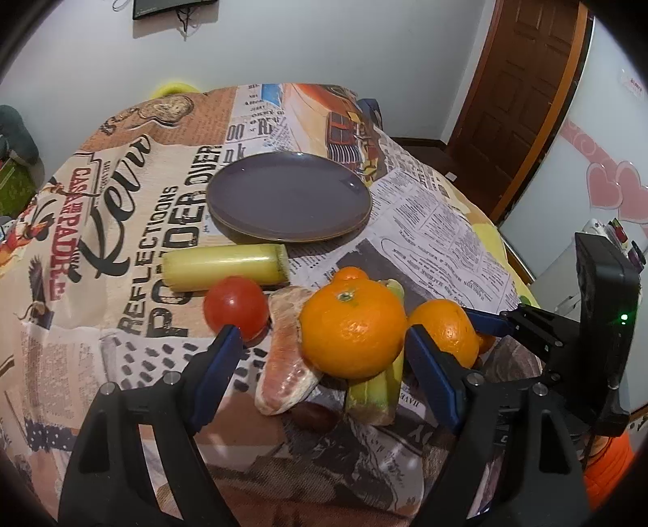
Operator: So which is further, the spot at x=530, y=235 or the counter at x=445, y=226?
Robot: the spot at x=530, y=235
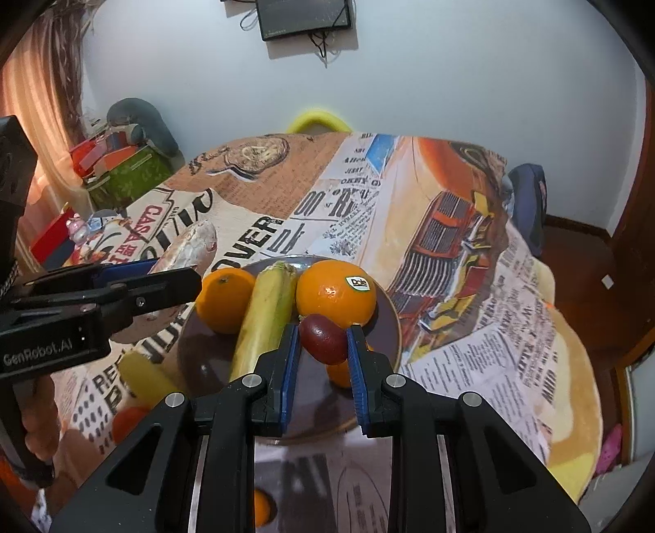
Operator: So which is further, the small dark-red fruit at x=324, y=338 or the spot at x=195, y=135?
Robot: the spot at x=195, y=135
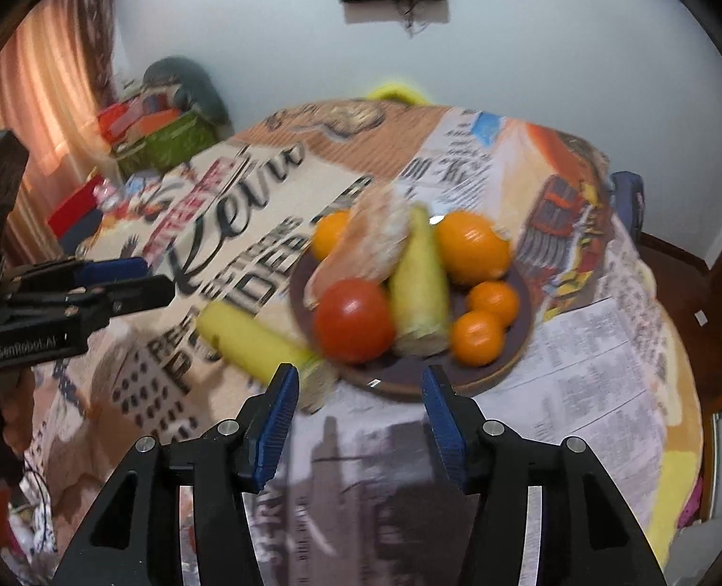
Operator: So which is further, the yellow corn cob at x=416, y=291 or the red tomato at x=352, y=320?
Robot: the yellow corn cob
